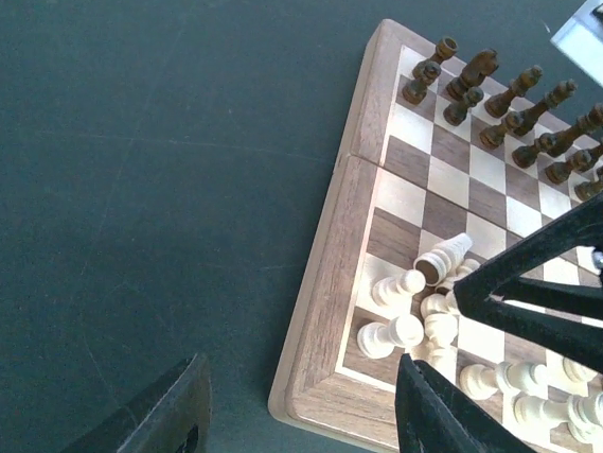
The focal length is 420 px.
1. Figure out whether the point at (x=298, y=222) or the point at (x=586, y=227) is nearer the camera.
The point at (x=586, y=227).
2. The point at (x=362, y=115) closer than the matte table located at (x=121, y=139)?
No.
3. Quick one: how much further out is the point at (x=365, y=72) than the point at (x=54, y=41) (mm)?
66 mm.
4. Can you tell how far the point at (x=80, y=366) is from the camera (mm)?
168 mm.
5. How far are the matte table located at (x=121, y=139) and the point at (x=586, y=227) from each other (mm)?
209 mm.
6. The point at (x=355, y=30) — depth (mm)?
334 mm.
